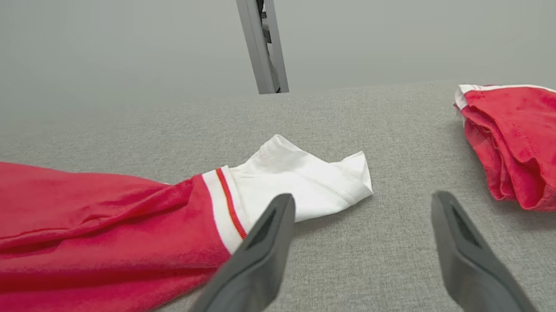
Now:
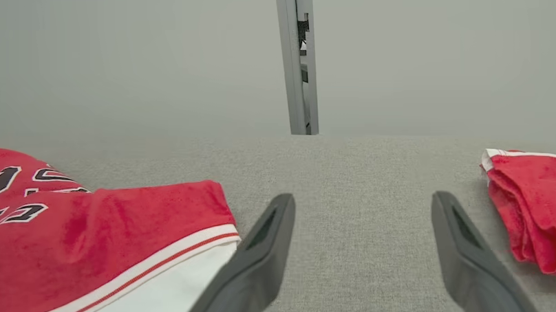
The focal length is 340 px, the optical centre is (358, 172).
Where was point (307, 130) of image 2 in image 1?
[275, 88]
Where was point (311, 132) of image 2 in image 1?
[279, 89]
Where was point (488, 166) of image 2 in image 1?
[462, 104]
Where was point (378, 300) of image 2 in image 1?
[346, 256]
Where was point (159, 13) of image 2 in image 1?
out of view
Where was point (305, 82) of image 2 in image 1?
[268, 43]
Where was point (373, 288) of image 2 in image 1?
[341, 244]
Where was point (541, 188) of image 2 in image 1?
[518, 119]
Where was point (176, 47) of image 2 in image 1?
[121, 12]
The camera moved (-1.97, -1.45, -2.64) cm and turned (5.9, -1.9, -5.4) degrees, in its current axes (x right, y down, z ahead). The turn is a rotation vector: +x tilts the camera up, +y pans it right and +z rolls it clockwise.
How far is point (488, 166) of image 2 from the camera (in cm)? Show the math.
In image 1: (462, 104)
Lens distortion: small
Without the rotation = (462, 104) rotated by (-5.9, 1.9, 5.4) degrees = (477, 150)
Disparity in y = 150 − 166 = -16 px
Pixels from centre = 150 − 172 = -22 px
Depth = (focal length × move down − pixels from centre × move ahead) ÷ disparity = (340 × (-1.45) − (-22) × (-2.64)) ÷ (-16) = (-493 − 58.08) ÷ (-16) = -551.08 ÷ (-16) = 34.4 cm
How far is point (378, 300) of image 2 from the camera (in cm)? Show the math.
In image 1: (346, 256)
Lens distortion: small
Without the rotation = (346, 256) rotated by (-5.9, 1.9, 5.4) degrees = (347, 293)
Disparity in x = 347 − 378 = -31 px
Pixels from centre = 347 − 358 = -11 px
Depth = (focal length × move right − pixels from centre × move ahead) ÷ disparity = (340 × (-1.97) − (-11) × (-2.64)) ÷ (-31) = (-669.8 − 29.04) ÷ (-31) = -698.84 ÷ (-31) = 22.5 cm
